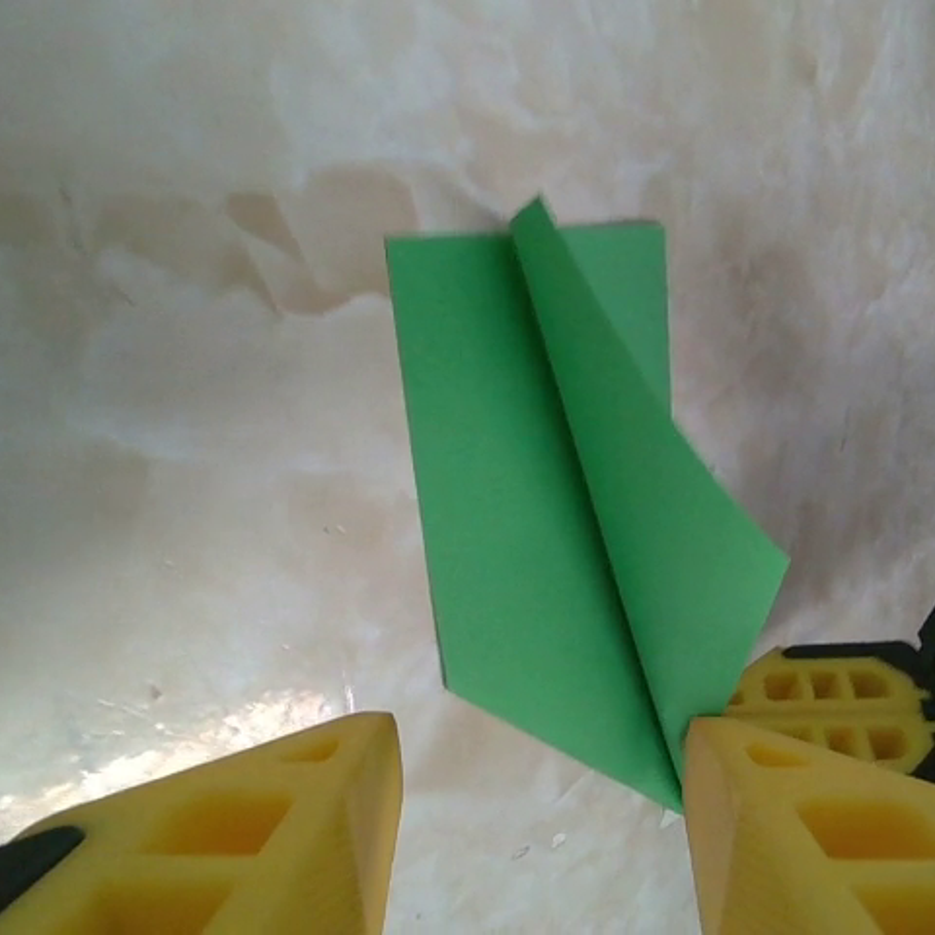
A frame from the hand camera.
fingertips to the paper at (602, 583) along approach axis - 10.8 centimeters
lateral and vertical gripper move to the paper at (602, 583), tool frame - right: 1.7 centimeters, down: 4.8 centimeters
